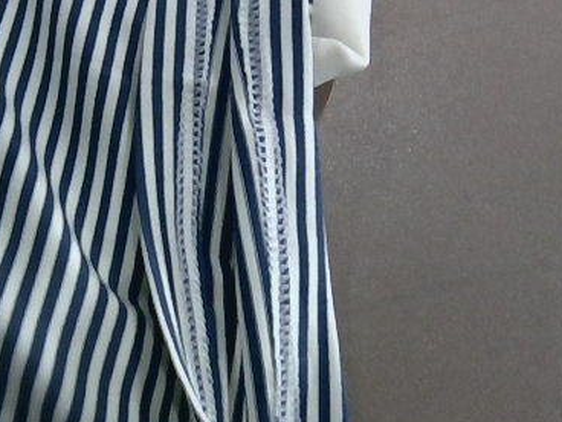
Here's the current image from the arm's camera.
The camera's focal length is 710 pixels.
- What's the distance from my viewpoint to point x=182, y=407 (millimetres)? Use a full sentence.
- The estimated depth of point x=182, y=407 from the camera is 178 mm.
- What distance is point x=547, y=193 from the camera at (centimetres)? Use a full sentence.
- Measured from the camera, point x=547, y=193 is 25 cm away.
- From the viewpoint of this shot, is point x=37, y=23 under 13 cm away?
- Nope
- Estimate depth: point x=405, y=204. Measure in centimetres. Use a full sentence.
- From where the picture was taken, point x=405, y=204 is about 23 cm away.
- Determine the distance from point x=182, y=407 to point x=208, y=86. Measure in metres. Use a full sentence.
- The distance from point x=182, y=407 to point x=208, y=86 is 0.09 m.
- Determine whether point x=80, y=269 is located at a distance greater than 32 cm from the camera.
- Nope
